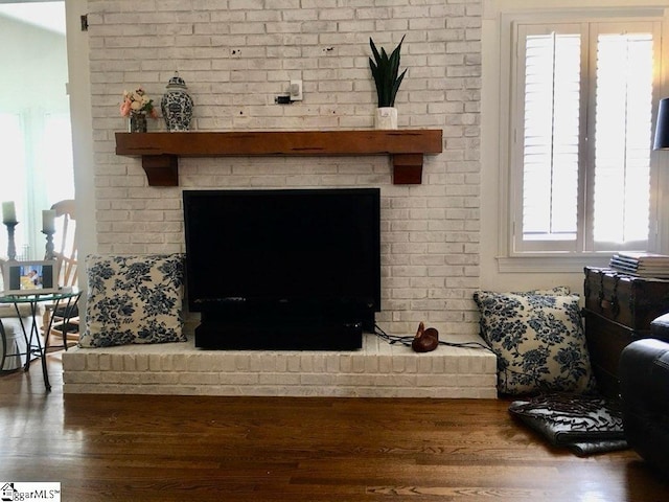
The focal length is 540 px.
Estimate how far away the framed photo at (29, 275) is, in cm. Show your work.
Edges: (2, 277), (58, 275)
Real span ≈ 34.1 cm
Span in the image = √((58 - 2)² + (277 - 275)²) = 56 px
Distance from the camera = focal length · real span / span in the image = 540 · 34.1 / 56 = 328.8 cm
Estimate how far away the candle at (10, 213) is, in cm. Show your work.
Edges: (8, 200), (10, 223)
Real span ≈ 15.1 cm
Span in the image = √((10 - 8)² + (223 - 200)²) = 23 px
Distance from the camera = focal length · real span / span in the image = 540 · 15.1 / 23 = 354.5 cm
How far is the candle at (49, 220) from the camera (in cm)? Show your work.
Edges: (48, 209), (47, 233)
Real span ≈ 16.7 cm
Span in the image = √((48 - 47)² + (233 - 209)²) = 24 px
Distance from the camera = focal length · real span / span in the image = 540 · 16.7 / 24 = 375.8 cm
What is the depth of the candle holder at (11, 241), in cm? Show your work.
Edges: (10, 221), (14, 261)
Real span ≈ 27.5 cm
Span in the image = √((14 - 10)² + (261 - 221)²) = 40 px
Distance from the camera = focal length · real span / span in the image = 540 · 27.5 / 40 = 371.2 cm
